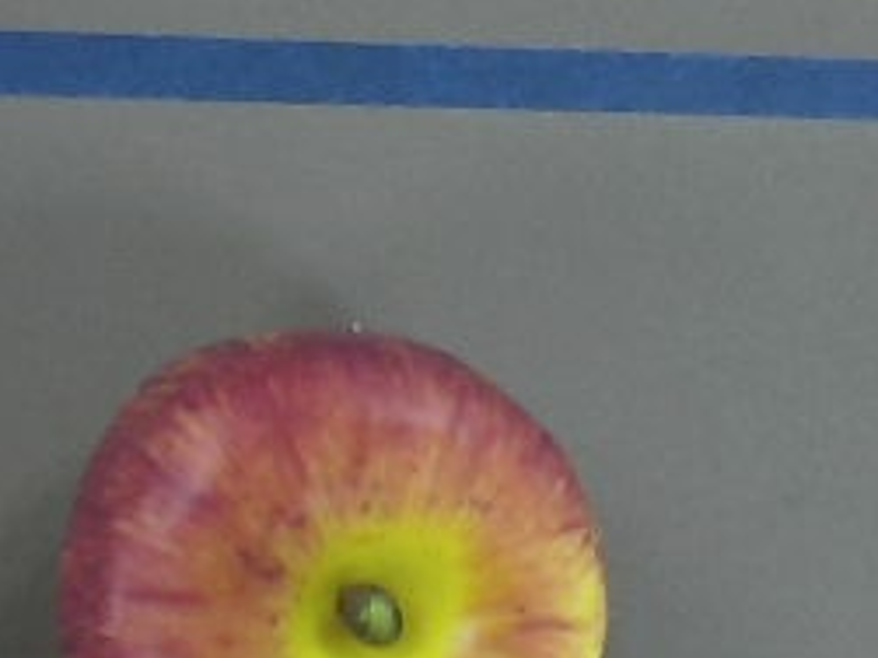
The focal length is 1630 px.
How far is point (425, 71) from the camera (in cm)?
24.8
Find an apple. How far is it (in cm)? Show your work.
Location: (323, 523)
Endpoints: (63, 557), (595, 548)
Size in the image = √((595 - 63)² + (557 - 548)²) = 532 px
Actual size ≈ 6.4 cm
Distance = focal length × actual size / size in the image = 1630 × 6.4 / 532 = 19.6 cm
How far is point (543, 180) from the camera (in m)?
0.25
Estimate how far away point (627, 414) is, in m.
0.25
